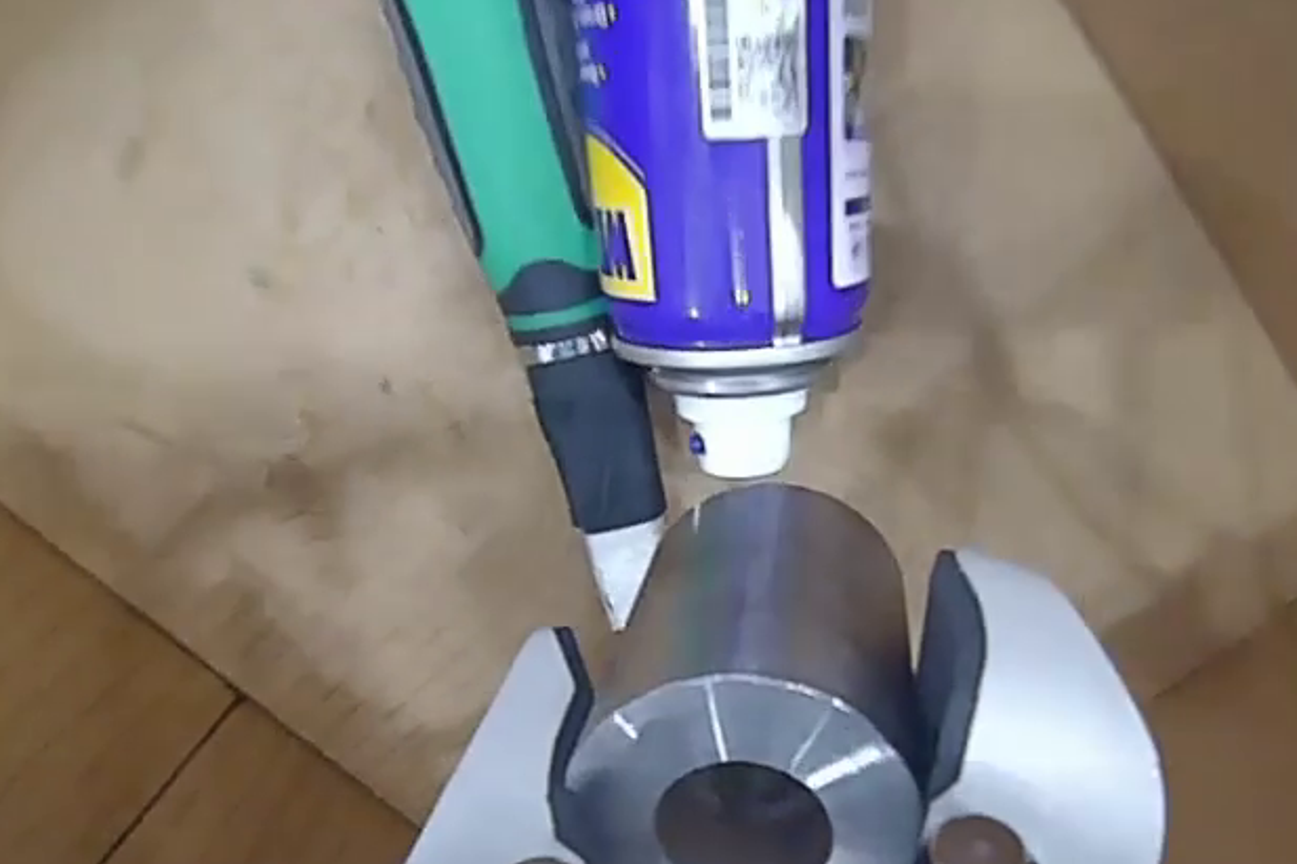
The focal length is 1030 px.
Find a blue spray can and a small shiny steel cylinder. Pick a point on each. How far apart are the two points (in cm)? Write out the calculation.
Blue spray can: pixel (726, 55), depth: about 14.2 cm
Small shiny steel cylinder: pixel (751, 770), depth: about 10.4 cm
Offset across the image: about 9.4 cm
Depth offset = 14.2 - 10.4 = 3.8 cm
Total distance = sqrt(offset across the image^2 + depth offset^2) = sqrt(9.4^2 + 3.8^2) = 10.1 cm
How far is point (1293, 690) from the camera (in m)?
0.214
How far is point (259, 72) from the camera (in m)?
0.177
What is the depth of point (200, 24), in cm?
17.3
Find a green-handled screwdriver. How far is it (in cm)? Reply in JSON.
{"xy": [478, 97], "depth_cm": 15.9}
